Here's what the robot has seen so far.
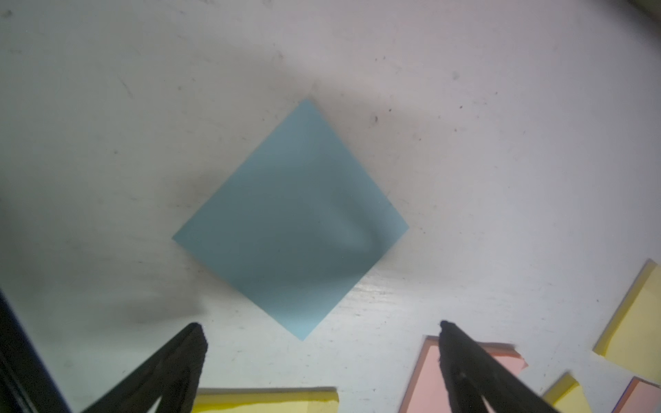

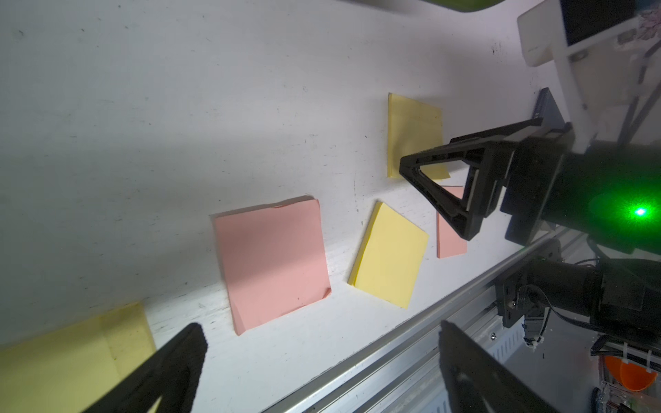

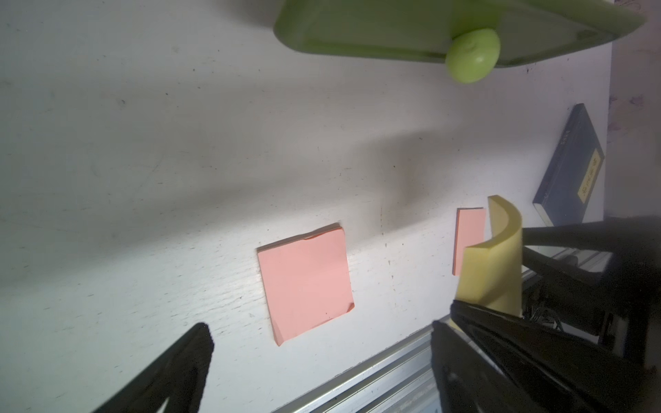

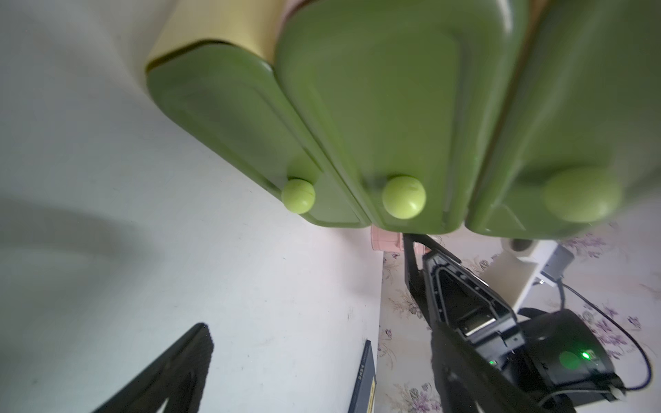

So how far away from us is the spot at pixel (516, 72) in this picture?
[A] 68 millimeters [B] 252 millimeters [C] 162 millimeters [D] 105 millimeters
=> A
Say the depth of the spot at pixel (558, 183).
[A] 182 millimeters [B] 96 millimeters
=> B
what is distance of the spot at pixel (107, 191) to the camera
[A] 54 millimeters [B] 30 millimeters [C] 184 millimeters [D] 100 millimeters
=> D
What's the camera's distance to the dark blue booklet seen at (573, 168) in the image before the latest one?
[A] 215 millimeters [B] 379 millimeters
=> B
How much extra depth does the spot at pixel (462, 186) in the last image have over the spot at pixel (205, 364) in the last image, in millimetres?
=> 23 millimeters.
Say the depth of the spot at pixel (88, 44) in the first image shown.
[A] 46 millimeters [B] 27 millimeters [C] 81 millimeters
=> C
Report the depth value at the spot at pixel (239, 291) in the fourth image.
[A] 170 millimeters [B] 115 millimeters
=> A
